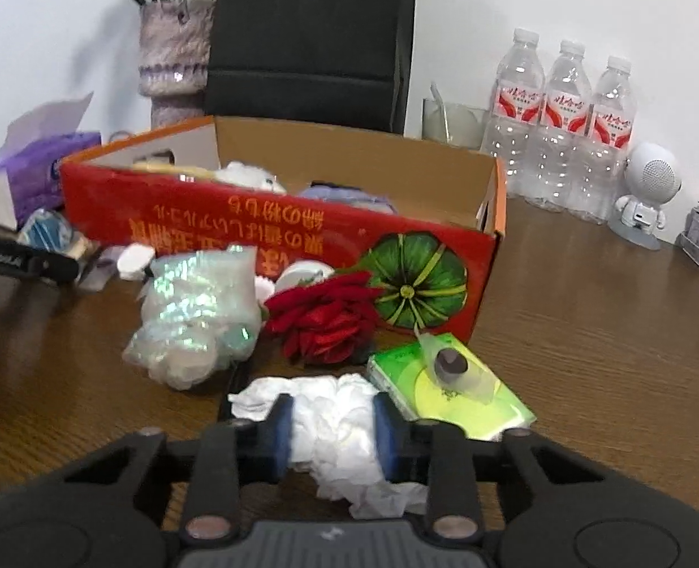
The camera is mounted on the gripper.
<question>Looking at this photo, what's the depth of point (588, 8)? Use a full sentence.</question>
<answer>The estimated depth of point (588, 8) from the camera is 40.8 centimetres.</answer>
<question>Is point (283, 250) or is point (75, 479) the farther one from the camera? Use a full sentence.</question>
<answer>Seen from the camera, of point (283, 250) and point (75, 479) the further one is point (283, 250).</answer>
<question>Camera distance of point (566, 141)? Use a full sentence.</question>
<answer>Seen from the camera, point (566, 141) lies at a depth of 46.2 centimetres.</answer>
